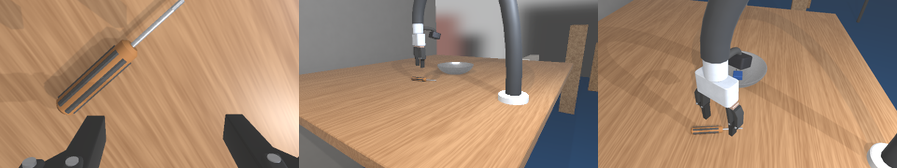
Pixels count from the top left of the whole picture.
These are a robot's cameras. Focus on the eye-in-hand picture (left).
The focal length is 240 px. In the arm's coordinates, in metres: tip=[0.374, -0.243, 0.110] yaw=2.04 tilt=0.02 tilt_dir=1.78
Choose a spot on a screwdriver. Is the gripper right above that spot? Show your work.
Screwdriver: pixel (105, 70)
Going straight down, the gripper lands at: (156, 79)
Offset right in the picture ~ -0.039 m
Offset up in the picture ~ 0.014 m
Picture right, in the arm's axes = (cos(yaw), sin(yaw)) = (cos(2.04), sin(2.04)) = (-0.452, 0.892)
Picture up, in the arm's axes = (-sin(yaw), cos(yaw)) = (-0.892, -0.452)
Move = offset right * picture right + offset up * picture up = -0.039 * (-0.452, 0.892) + 0.014 * (-0.892, -0.452) = (0.005, -0.041) m
Goal = tip + move = (0.374, -0.243) + (0.005, -0.041) = (0.379, -0.284) m
Length of the move = sqrt(0.005**2 + (-0.041)**2) = 0.041 m
Lined up (within 0.02 m)? 0.041 >= 0.02, so no
